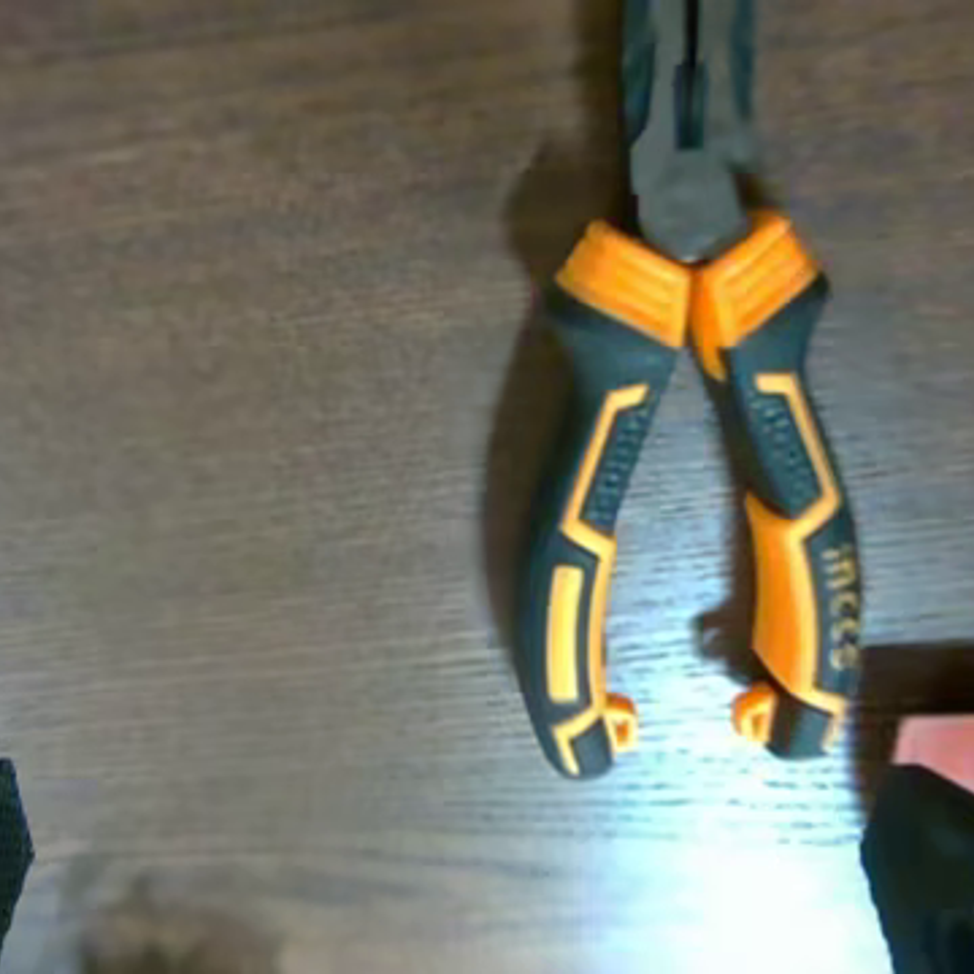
How far off is the pliers from the hand's fingertips? I need it in cm. Format: JSON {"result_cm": 8.7}
